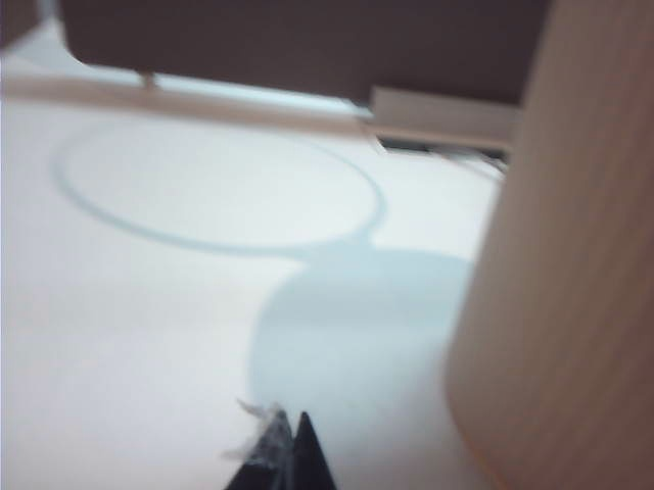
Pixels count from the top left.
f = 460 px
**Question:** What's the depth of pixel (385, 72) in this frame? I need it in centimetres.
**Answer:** approximately 70.7 cm

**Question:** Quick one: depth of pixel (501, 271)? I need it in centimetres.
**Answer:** approximately 22.1 cm

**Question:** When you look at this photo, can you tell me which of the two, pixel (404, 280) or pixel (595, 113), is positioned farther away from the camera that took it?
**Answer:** pixel (404, 280)

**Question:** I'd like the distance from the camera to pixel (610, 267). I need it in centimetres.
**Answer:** approximately 16.8 cm

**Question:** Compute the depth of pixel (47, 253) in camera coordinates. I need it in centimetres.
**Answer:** approximately 33.7 cm

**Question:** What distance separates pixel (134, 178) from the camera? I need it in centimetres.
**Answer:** approximately 44.9 cm

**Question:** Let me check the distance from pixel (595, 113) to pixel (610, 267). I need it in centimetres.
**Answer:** approximately 5.5 cm

